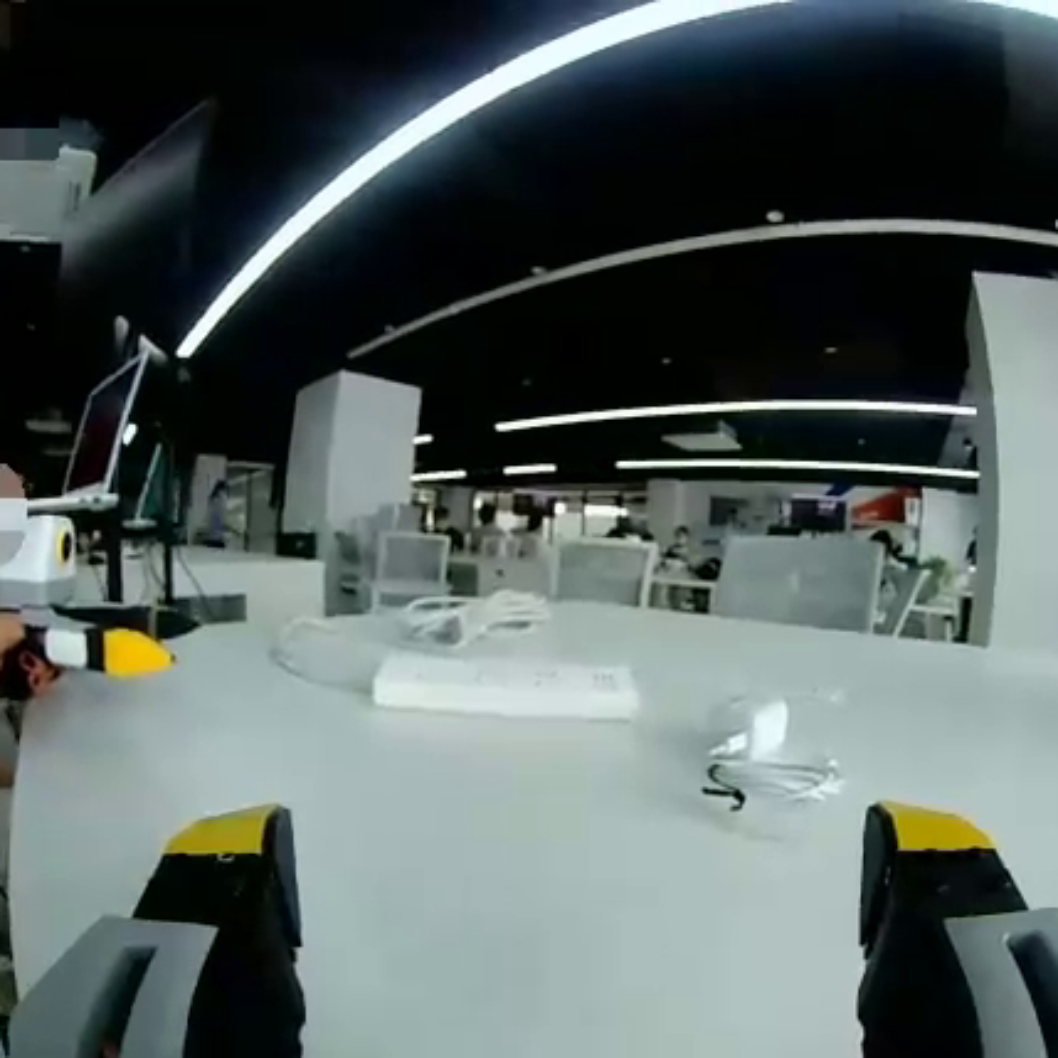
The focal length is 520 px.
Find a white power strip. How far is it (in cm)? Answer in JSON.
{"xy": [514, 689], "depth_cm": 38.7}
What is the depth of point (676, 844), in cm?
21.7
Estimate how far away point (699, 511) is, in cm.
477.0
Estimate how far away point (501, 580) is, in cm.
335.5
